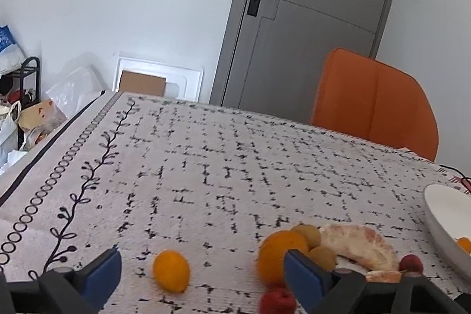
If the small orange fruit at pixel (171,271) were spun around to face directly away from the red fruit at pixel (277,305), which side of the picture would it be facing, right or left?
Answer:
left
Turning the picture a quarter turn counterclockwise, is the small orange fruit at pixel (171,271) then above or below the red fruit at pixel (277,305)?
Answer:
below
